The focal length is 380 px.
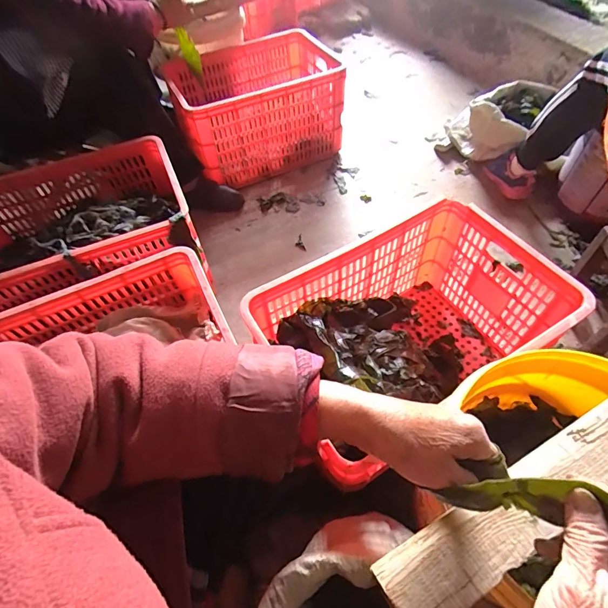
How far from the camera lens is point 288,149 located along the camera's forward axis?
1308mm

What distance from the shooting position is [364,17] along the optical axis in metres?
2.00

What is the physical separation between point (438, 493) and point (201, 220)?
116.5 cm

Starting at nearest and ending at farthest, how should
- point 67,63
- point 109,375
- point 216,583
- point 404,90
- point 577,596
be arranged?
point 577,596
point 109,375
point 216,583
point 67,63
point 404,90

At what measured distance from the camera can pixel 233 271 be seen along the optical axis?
1162mm

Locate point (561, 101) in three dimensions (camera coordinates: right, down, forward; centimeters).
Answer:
(62.9, -49.5, 93.4)

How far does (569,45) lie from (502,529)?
173.2cm

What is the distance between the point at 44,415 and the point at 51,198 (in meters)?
1.10

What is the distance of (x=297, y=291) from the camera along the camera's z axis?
0.75 m

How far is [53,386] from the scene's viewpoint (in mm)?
250

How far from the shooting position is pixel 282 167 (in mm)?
1360

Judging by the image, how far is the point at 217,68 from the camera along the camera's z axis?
4.108ft

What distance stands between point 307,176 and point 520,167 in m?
0.68

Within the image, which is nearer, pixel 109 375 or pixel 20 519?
pixel 20 519

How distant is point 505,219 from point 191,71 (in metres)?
1.10

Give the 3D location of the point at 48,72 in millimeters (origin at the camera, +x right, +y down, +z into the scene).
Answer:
(-625, -568, 937)

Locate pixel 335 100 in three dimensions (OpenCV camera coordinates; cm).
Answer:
(10.0, -65.6, 123.4)

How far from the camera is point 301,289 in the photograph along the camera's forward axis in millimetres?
745

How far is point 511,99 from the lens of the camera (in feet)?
4.25

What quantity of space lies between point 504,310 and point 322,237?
56.8 cm

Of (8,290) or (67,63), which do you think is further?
(67,63)

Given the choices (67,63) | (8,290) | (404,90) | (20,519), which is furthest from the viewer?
(404,90)

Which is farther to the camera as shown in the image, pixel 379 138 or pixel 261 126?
pixel 379 138
